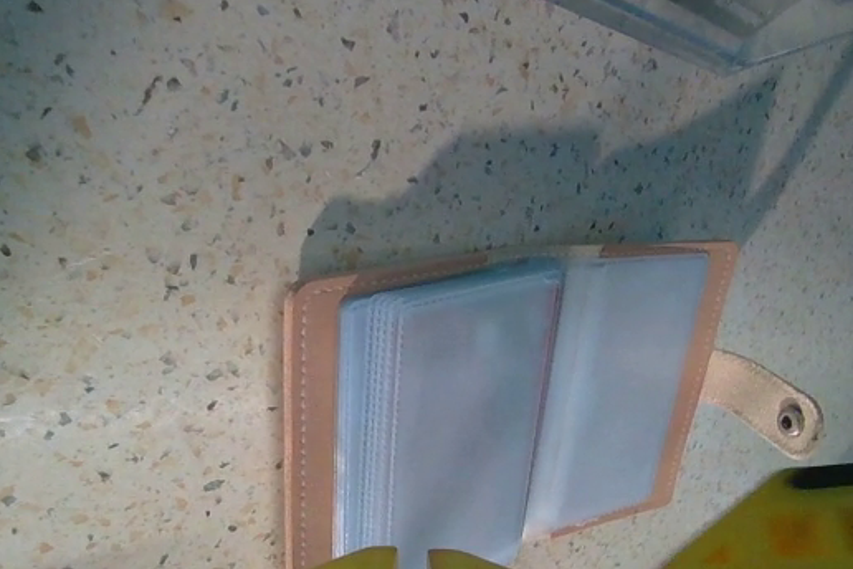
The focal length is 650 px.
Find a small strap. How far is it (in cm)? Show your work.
Location: (743, 387)
Edges: (708, 368), (818, 438)
Span in pixels = sqrt((818 - 708)^2 + (438 - 368)^2) = 130 px
Real span ≈ 4.4 cm
Distance = focal length * real span / span in pixels = 650 * 4.4 / 130 = 22.0 cm
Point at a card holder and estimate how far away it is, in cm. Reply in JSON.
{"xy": [405, 459], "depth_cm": 16.1}
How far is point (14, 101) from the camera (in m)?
0.097
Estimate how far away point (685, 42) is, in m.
0.193
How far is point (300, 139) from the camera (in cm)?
12.8
